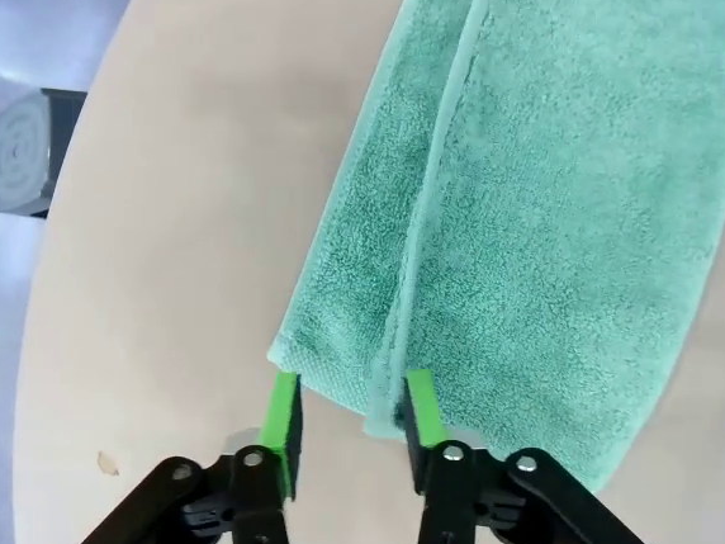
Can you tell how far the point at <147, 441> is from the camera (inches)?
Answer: It's about 9.7 inches away.
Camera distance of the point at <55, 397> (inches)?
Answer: 10.3 inches or so.
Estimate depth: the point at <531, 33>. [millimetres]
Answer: I'd say 187 millimetres.
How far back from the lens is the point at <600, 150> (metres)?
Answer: 0.184 metres or so.
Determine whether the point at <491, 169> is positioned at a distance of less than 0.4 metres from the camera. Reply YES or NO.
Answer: YES.
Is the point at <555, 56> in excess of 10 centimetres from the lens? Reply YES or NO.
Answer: YES.
